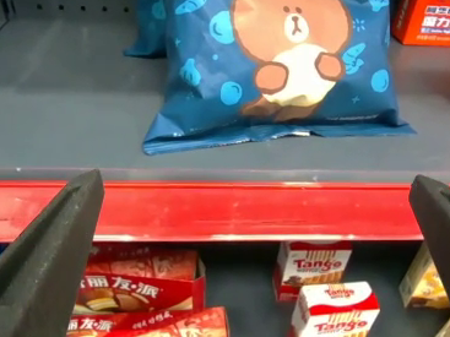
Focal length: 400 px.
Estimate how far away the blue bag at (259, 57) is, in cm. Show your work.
Physical size ≈ 15.9 cm
Endpoints: (169, 65), (386, 47)
Size in the image = √((386 − 169)² + (65 − 47)²) = 218 px
Depth = focal length × physical size ÷ size in the image = 400 × 15.9 ÷ 218 = 29.2 cm
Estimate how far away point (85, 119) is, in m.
0.317
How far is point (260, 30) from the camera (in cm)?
27.9
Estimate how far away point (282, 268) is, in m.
0.640
